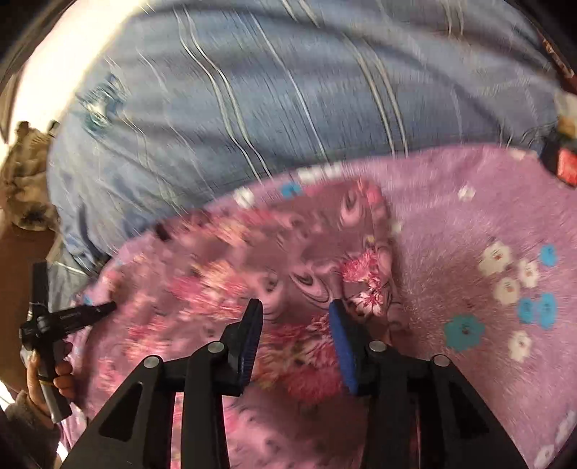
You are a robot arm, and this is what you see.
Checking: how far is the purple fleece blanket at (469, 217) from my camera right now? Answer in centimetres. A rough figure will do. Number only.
14

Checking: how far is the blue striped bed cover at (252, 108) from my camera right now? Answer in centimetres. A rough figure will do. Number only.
20

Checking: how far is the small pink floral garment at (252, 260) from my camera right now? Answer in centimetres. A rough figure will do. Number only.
20

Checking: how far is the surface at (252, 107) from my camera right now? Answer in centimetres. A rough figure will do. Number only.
20

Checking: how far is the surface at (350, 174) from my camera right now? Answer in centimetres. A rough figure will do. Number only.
21

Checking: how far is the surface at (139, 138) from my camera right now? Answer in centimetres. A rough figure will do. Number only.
25

